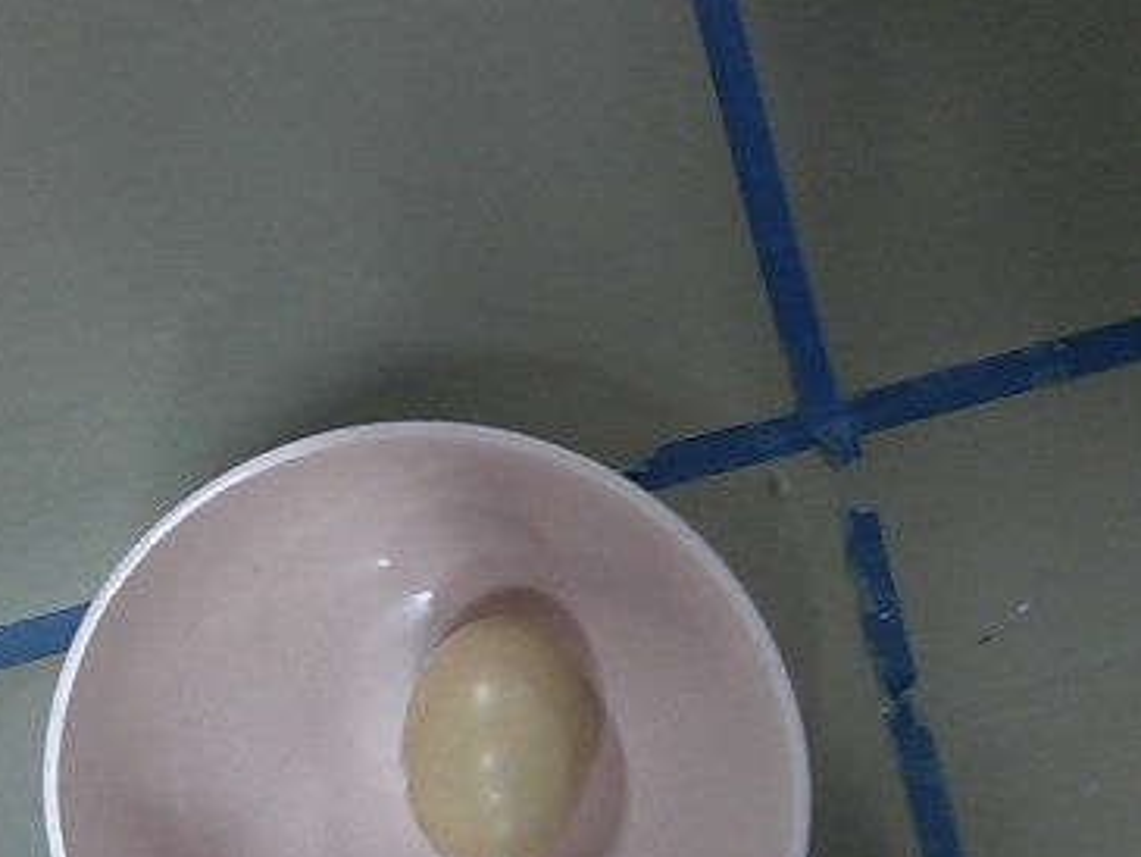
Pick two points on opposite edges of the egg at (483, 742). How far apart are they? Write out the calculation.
Actual span: about 4.1 cm
Opposite edges: (407, 719), (586, 775)
Span in pixels = sqrt((586 - 407)^2 + (775 - 719)^2) = 188 px
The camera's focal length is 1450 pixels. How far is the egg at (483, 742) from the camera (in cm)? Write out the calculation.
Distance from the camera = focal length * actual span / span in pixels = 1450 * 4.1 / 188 = 31.6 cm
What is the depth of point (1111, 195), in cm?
33.2
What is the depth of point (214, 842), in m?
0.332
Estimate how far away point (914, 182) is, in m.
0.332
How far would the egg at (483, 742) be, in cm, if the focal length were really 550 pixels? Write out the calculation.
Distance from the camera = focal length * actual span / span in pixels = 550 * 4.1 / 188 = 12.0 cm
